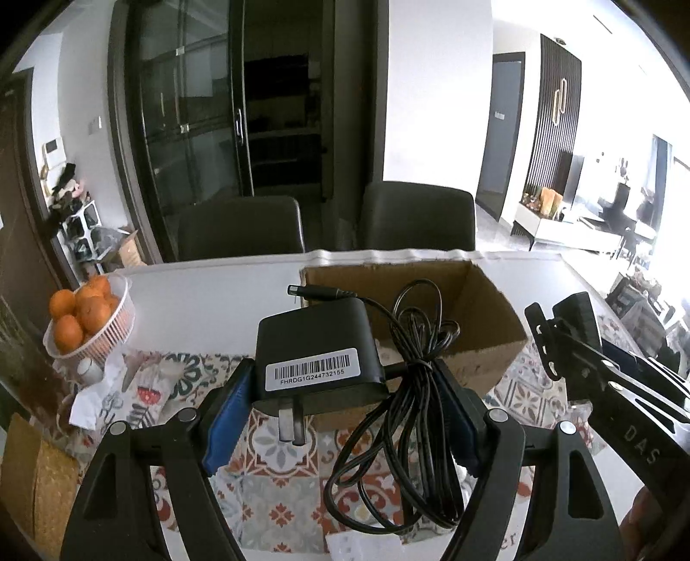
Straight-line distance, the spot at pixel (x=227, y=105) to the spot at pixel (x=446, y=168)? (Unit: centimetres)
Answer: approx. 125.8 cm
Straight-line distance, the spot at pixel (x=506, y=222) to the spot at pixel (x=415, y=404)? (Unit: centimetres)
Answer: approx. 314.6 cm
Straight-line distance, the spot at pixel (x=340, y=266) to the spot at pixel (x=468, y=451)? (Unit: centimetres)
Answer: approx. 26.9 cm
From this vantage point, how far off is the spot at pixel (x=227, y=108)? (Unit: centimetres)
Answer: approx. 107.2 cm
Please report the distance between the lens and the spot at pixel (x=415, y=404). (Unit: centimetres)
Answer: approx. 9.5 cm
